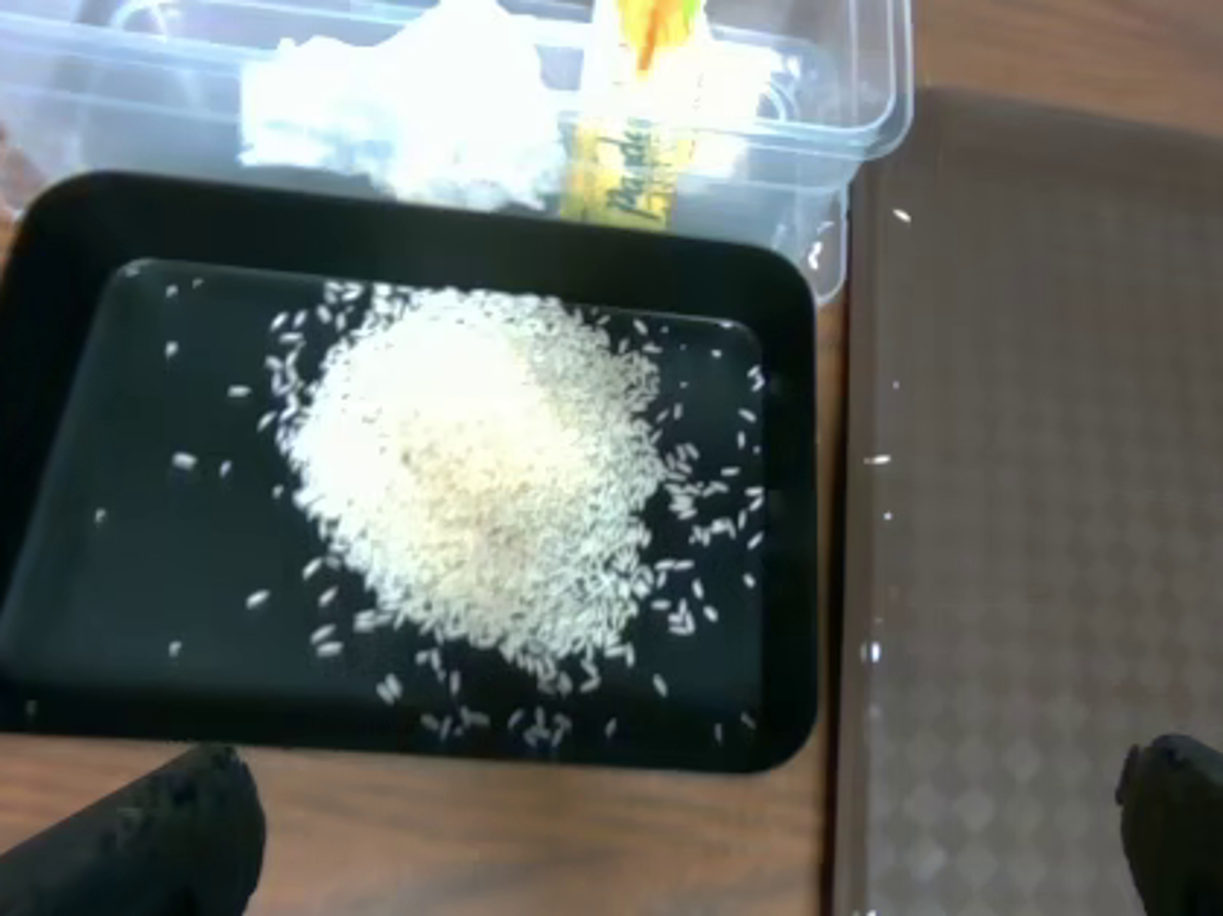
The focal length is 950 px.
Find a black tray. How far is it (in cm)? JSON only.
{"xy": [65, 625], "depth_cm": 30.5}
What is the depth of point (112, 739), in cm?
29.3
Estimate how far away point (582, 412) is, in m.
0.356
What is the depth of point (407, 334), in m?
0.359
